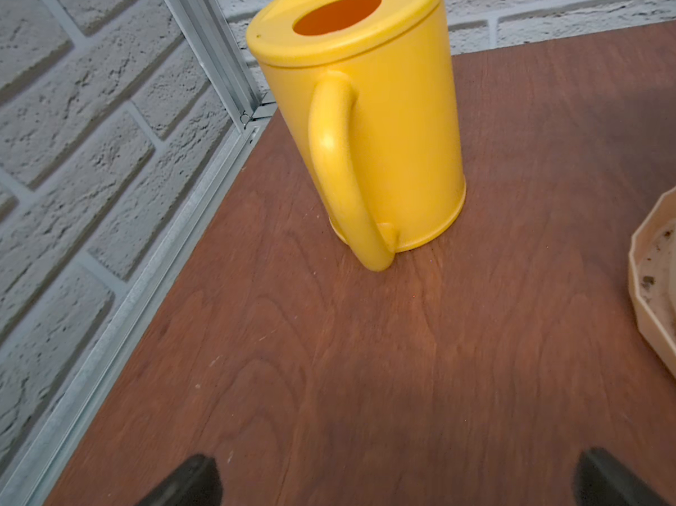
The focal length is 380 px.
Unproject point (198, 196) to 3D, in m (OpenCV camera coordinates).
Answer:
(-0.138, -0.054, 0.419)

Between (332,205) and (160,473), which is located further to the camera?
(160,473)

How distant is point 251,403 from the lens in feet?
0.72

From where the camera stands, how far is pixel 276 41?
0.18 metres

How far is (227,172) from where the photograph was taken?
43.1 centimetres

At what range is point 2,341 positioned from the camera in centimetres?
28.9

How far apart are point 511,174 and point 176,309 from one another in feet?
0.83

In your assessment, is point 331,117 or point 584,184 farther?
point 584,184

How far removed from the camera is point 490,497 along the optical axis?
0.16 m

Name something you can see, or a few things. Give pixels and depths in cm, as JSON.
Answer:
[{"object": "yellow watering can", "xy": [364, 100], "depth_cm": 18.1}]

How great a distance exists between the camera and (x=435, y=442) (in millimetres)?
177

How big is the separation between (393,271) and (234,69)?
339 millimetres

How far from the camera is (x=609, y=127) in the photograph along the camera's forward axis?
0.860 feet

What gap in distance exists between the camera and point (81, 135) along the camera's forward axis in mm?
331

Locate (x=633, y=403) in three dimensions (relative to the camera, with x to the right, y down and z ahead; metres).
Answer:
(0.138, 0.067, 0.158)

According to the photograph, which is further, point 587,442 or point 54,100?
point 54,100

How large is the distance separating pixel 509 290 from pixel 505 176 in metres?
0.09

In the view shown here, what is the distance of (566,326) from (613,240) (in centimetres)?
6.5
